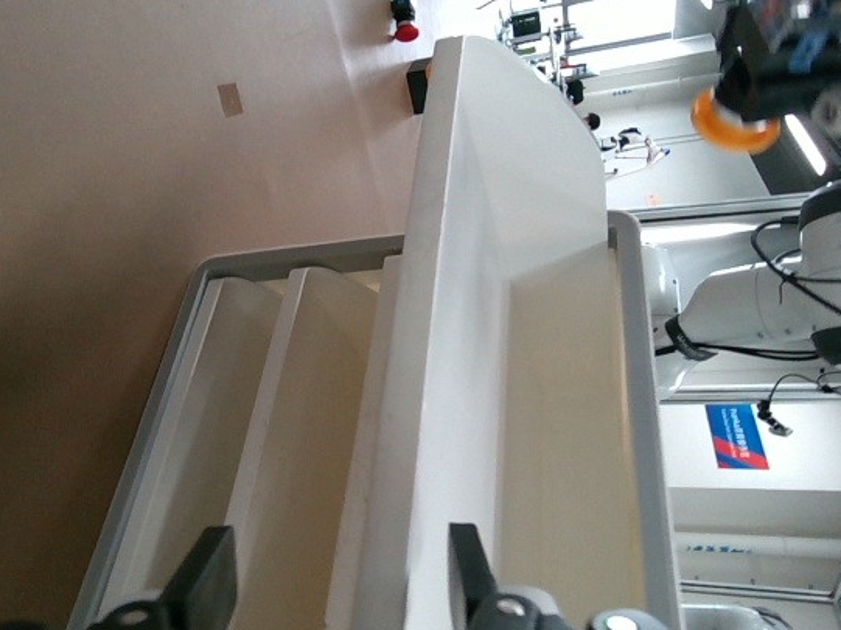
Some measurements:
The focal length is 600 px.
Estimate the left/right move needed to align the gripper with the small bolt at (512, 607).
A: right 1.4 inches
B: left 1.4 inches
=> A: right 1.4 inches
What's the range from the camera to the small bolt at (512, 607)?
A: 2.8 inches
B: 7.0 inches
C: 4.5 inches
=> C: 4.5 inches
